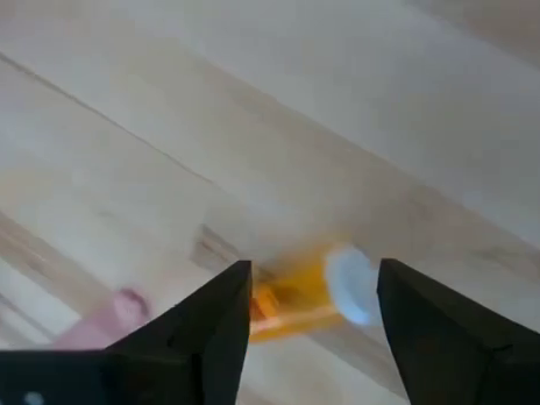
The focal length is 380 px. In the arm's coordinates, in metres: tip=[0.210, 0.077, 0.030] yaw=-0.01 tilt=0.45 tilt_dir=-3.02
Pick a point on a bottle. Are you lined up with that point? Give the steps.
Bottle: at (319, 295)
Going straight down, the gripper lands at: (352, 229)
Gap right in the image ≈ -0.011 m
Gap up in the image ≈ -0.031 m
Image right, in the arm's axes = (cos(yaw), sin(yaw)) = (cos(-0.01), sin(-0.01)) = (1.000, -0.010)
Image up, in the arm's axes = (-sin(yaw), cos(yaw)) = (0.010, 1.000)
Move = gap right × image right + gap up × image up = -0.011 × (1.000, -0.010) + (-0.031) × (0.010, 1.000) = (-0.011, -0.031) m
New position = tip + move = (0.210, 0.077) + (-0.011, -0.031) = (0.199, 0.046) m
Distance to move = √((-0.011)² + (-0.031)²) = 0.033 m
Lined up (within 0.02 m)? 0.033 ≥ 0.02, so no
